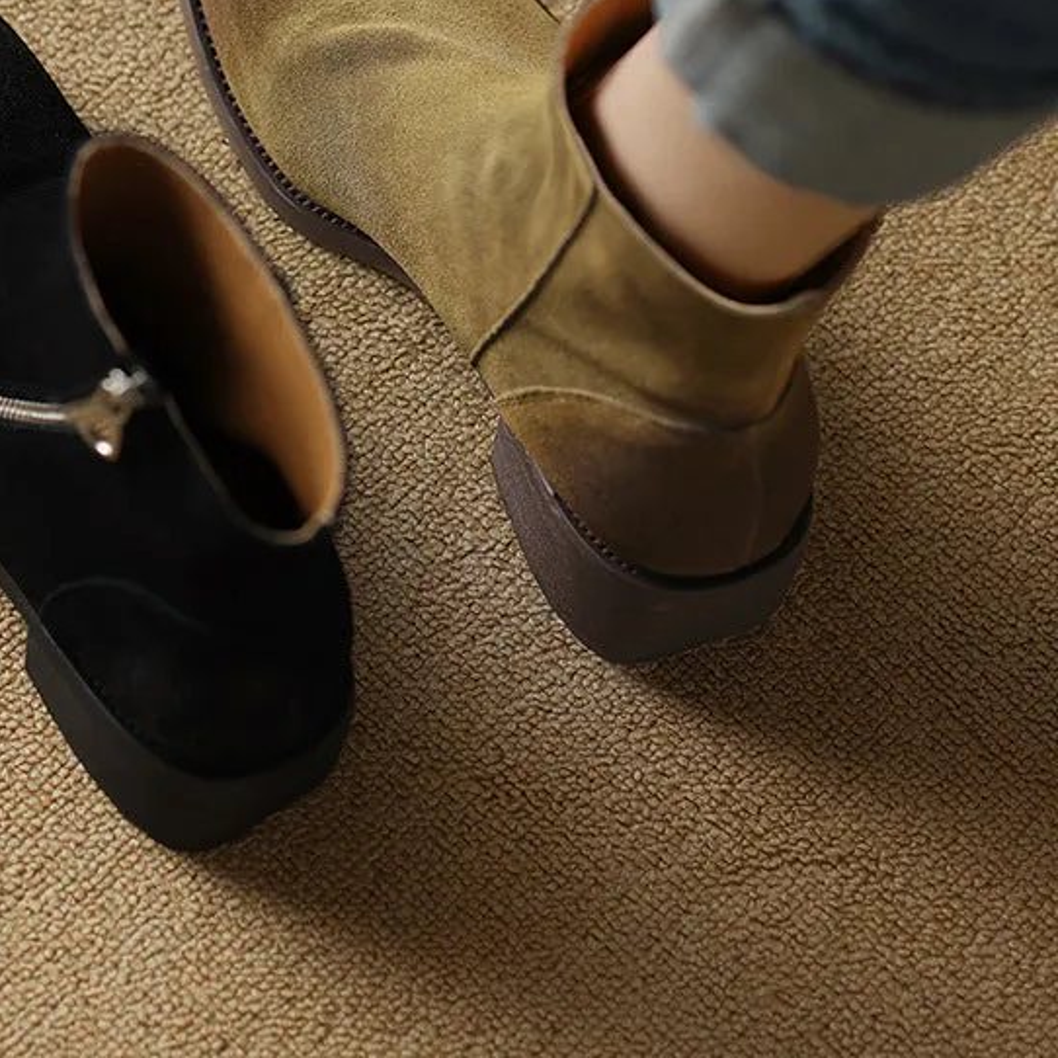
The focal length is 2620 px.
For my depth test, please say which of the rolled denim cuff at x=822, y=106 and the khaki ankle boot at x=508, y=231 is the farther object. The khaki ankle boot.
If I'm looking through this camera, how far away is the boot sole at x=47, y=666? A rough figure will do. 74 cm.
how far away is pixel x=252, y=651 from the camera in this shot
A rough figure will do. 70 cm.
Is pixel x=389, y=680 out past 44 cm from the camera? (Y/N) Y.
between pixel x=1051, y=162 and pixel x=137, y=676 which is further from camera Pixel x=1051, y=162.
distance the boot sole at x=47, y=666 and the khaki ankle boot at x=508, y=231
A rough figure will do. 18 cm.
